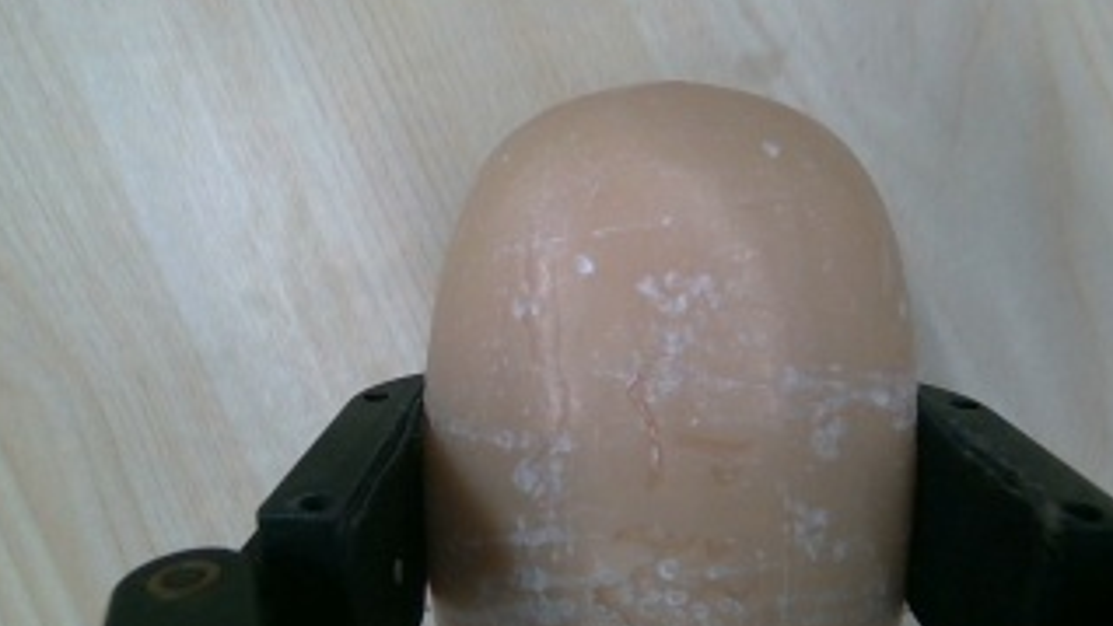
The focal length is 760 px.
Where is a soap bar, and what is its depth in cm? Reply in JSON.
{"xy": [670, 379], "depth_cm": 7.0}
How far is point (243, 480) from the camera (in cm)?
13.3
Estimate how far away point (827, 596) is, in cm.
7.4
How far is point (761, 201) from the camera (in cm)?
7.2
